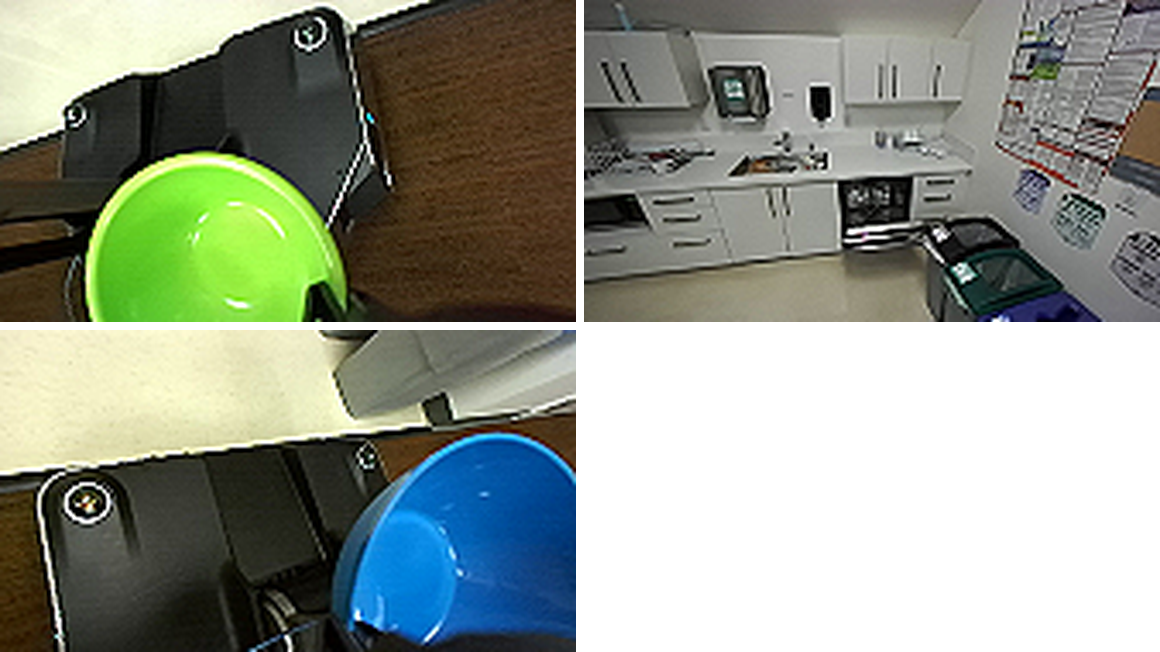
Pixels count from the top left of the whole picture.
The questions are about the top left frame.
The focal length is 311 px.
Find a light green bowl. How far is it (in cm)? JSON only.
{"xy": [214, 248], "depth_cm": 17.8}
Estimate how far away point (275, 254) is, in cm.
16.8
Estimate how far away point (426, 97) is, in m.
0.672
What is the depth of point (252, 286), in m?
0.168
